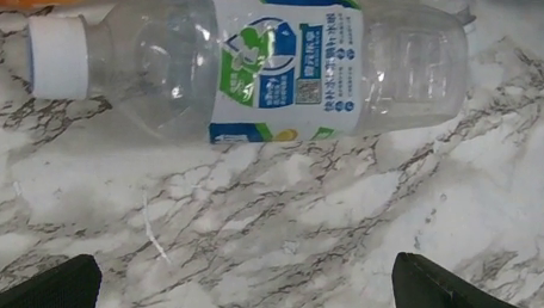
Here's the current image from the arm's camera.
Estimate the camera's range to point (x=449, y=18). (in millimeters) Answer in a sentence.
The camera sees point (x=449, y=18) at a depth of 254 mm.
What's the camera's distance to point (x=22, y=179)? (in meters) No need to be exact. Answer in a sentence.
Point (x=22, y=179) lies at roughly 0.23 m from the camera.
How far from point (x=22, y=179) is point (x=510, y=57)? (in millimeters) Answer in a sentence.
Point (x=22, y=179) lies at a distance from point (x=510, y=57) of about 319 mm.
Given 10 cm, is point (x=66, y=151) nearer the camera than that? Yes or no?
No
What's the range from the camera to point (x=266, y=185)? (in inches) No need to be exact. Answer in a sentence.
The distance between the lens and point (x=266, y=185) is 11 in.
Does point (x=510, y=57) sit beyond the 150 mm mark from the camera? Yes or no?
Yes
